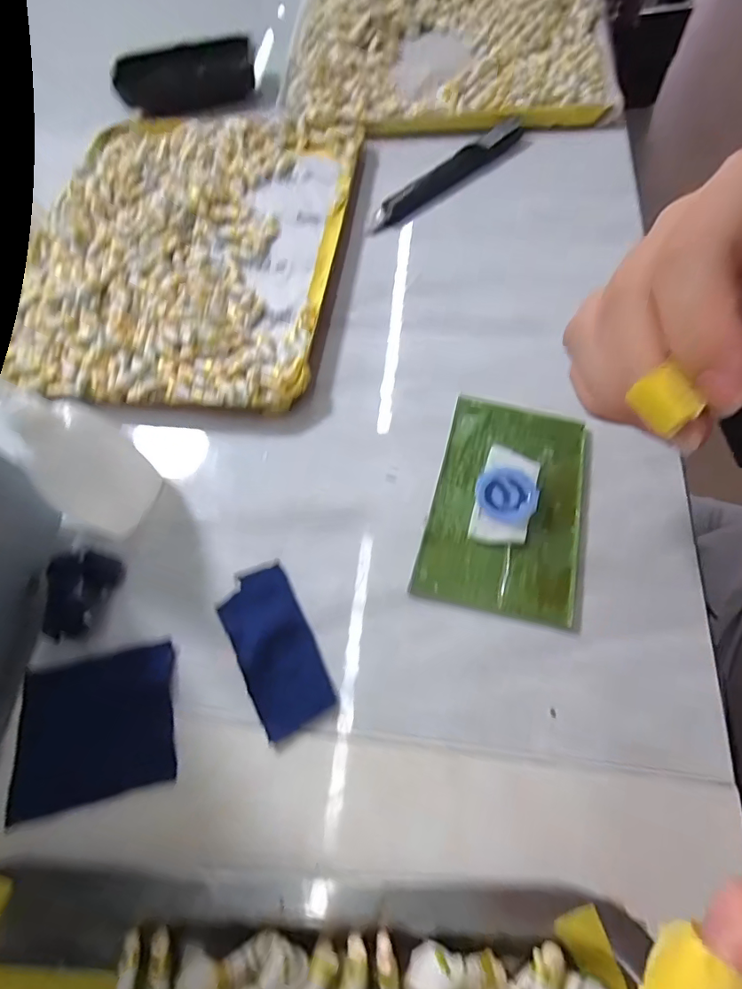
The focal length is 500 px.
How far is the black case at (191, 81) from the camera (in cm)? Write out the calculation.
Edges: (111, 84), (254, 59)
Physical span ≈ 11.7 cm
Apparent span = √((254 - 111)² + (84 - 59)²) = 145 px
Depth = focal length · physical span / apparent span = 500 · 11.7 / 145 = 40.3 cm
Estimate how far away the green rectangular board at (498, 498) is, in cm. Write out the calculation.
Edges: (537, 412), (491, 614)
Physical span ≈ 9.6 cm
Apparent span = √((537 - 491)² + (614 - 412)²) = 207 px
Depth = focal length · physical span / apparent span = 500 · 9.6 / 207 = 23.2 cm
